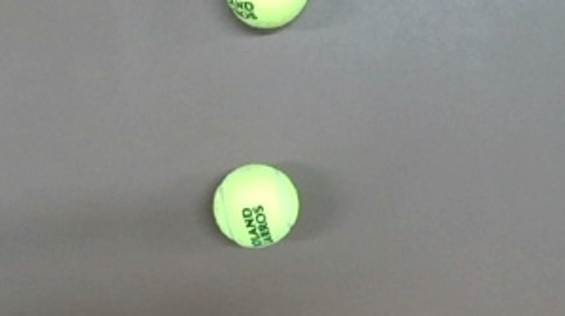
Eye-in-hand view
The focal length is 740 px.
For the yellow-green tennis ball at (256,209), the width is 7 centimeters.
